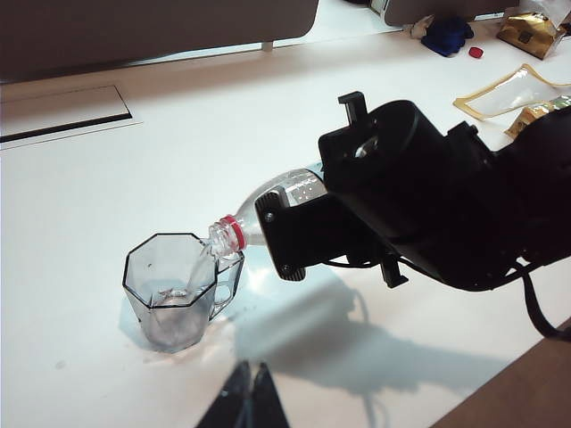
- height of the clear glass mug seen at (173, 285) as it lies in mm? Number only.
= 103
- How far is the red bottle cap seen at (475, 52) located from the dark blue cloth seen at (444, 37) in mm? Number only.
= 90
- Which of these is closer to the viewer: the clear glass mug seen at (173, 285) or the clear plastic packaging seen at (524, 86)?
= clear glass mug
